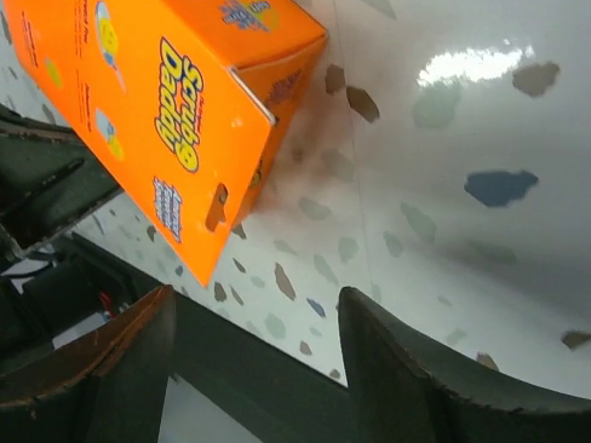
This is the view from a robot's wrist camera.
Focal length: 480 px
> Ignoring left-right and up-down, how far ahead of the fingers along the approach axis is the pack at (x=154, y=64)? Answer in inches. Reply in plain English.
About 2.2in along the axis.
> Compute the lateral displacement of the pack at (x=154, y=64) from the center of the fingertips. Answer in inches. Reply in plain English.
From here, 1.2in to the left.
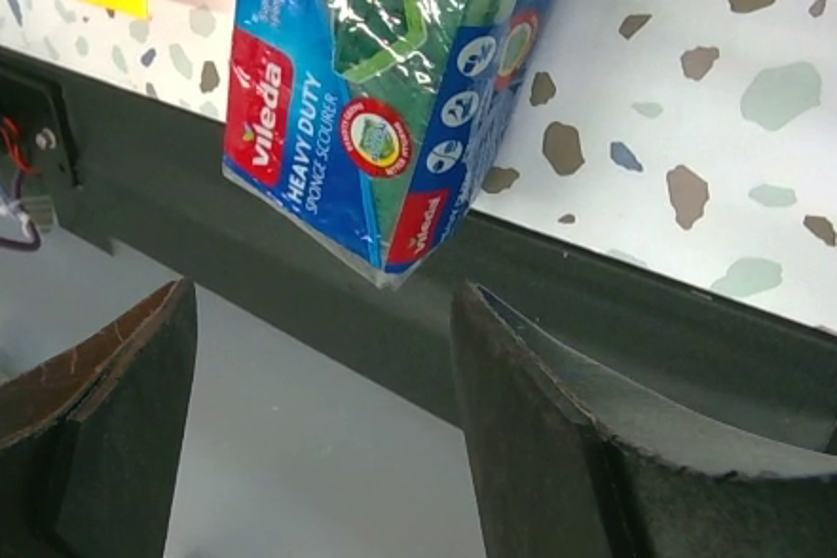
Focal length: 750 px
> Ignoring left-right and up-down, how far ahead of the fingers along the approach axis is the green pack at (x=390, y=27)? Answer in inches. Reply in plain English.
About 3.1in along the axis.
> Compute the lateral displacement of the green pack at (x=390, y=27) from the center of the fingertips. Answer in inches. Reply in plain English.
From here, 0.7in to the right.
